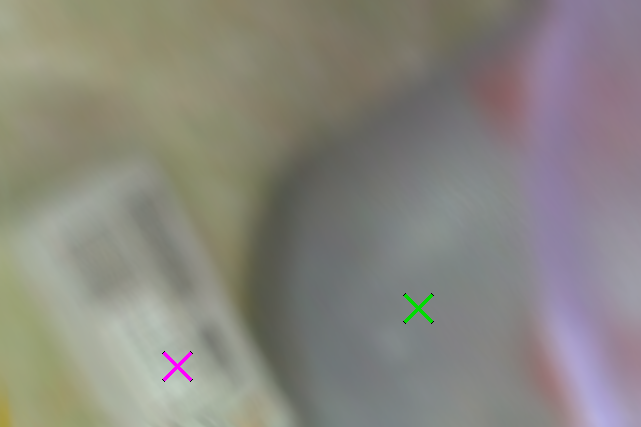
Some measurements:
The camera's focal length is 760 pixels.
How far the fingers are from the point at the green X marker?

18.1 cm

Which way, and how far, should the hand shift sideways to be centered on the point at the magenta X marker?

6.8 cm left

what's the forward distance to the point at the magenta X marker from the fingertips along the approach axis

14.2 cm

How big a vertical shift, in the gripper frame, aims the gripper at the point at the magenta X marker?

16.0 cm down

